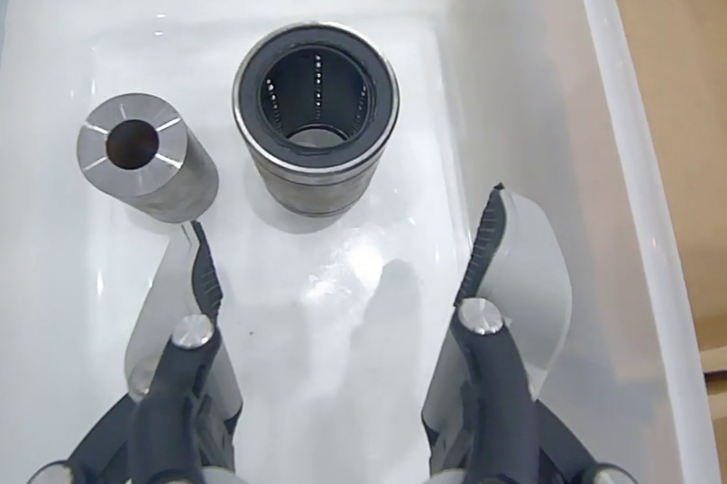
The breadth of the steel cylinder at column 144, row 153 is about 3.6 cm.
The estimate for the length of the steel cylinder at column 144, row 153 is 5.4 cm.
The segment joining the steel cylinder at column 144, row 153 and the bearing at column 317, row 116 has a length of 6.6 cm.
